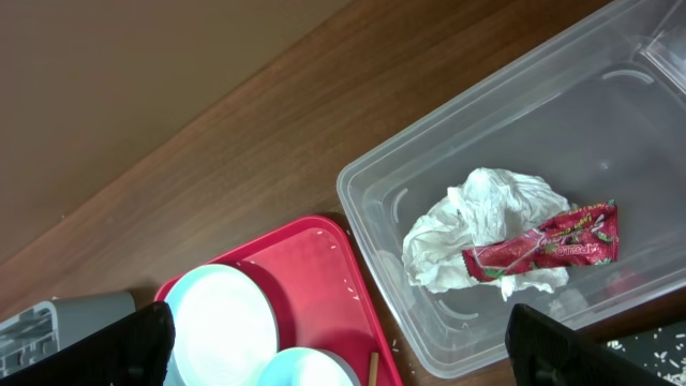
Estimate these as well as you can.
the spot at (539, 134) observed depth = 13.7 inches.
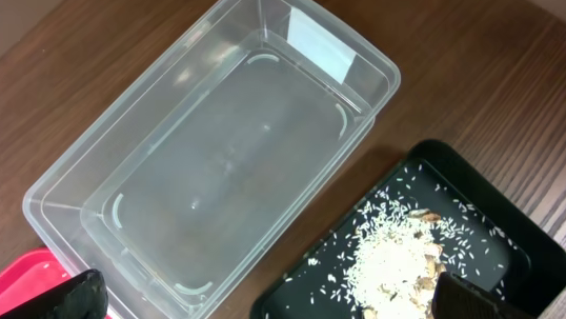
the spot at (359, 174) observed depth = 15.3 inches.
